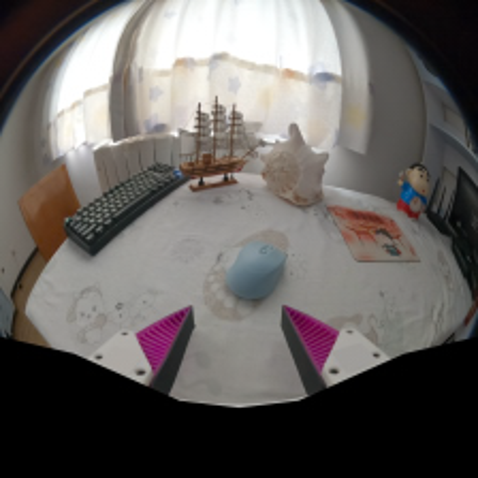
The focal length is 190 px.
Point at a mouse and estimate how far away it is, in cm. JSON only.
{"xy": [257, 267], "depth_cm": 22.2}
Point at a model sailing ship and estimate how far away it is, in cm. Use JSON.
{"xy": [210, 152], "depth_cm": 40.8}
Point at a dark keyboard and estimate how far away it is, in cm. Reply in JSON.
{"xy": [92, 227], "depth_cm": 25.5}
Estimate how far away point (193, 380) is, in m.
0.141
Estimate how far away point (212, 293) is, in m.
0.231
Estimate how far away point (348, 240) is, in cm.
33.6
